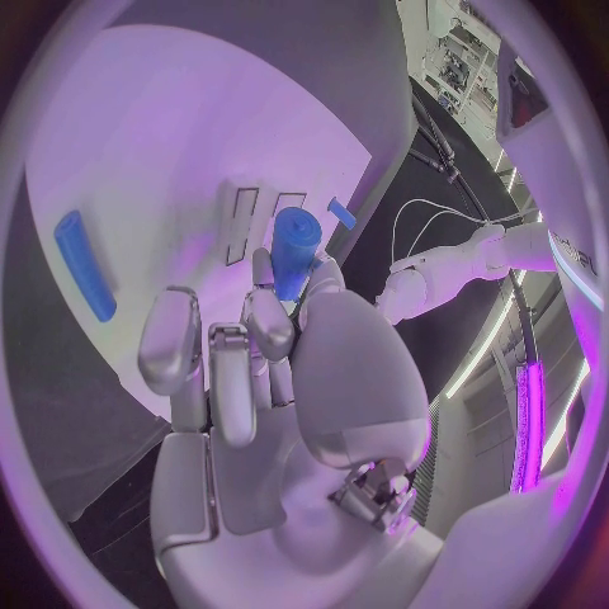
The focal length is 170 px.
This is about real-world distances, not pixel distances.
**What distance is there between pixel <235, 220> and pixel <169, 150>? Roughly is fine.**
Around 2 inches.

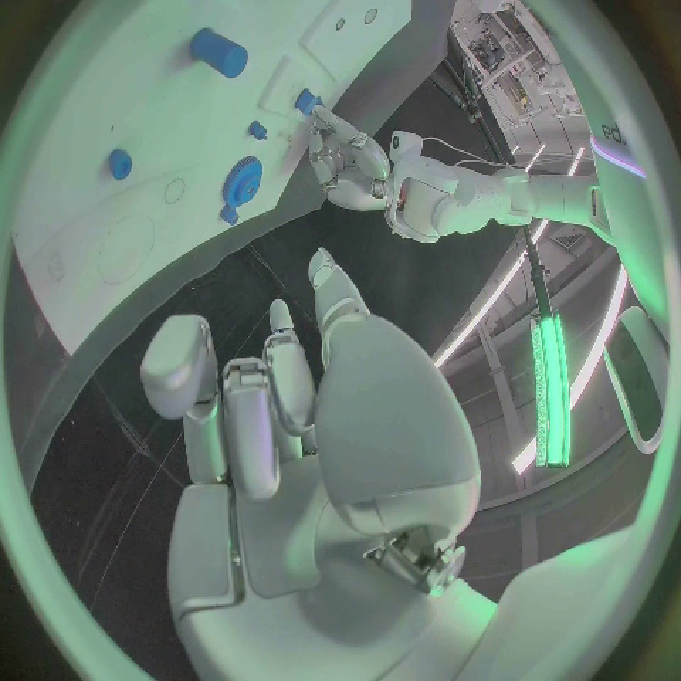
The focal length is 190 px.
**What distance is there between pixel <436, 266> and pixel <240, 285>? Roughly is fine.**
Around 40 inches.

